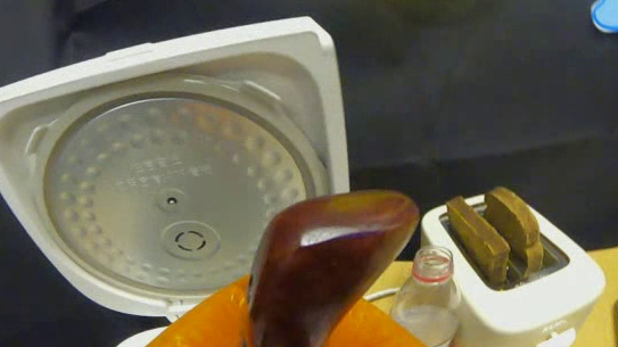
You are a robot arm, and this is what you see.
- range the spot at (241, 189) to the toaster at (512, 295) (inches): 9
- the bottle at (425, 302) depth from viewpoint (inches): 10
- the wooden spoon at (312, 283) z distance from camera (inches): 3
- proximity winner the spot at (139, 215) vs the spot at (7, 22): spot at (139, 215)
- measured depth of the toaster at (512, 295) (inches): 9
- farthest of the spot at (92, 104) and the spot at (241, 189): spot at (241, 189)
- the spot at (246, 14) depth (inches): 20
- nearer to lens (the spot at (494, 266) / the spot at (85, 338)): spot at (494, 266)
